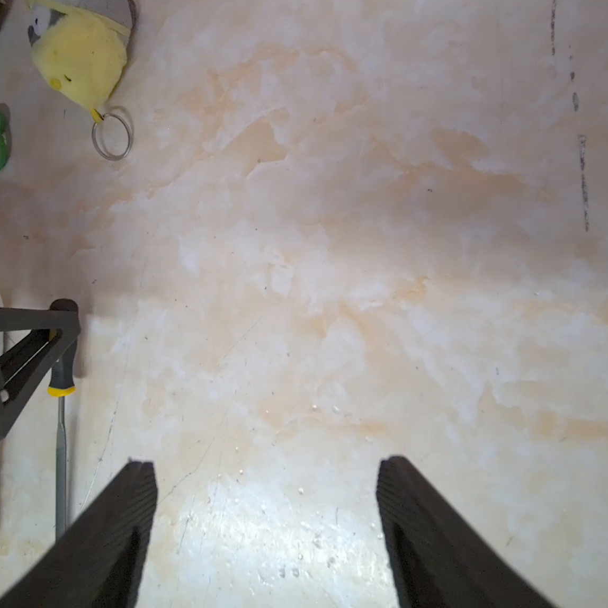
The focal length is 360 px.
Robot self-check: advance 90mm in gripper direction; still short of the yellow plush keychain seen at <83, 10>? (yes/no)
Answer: Yes.
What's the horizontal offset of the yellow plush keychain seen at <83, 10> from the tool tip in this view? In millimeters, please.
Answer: Left: 109mm.
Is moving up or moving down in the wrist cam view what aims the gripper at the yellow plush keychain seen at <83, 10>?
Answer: Up.
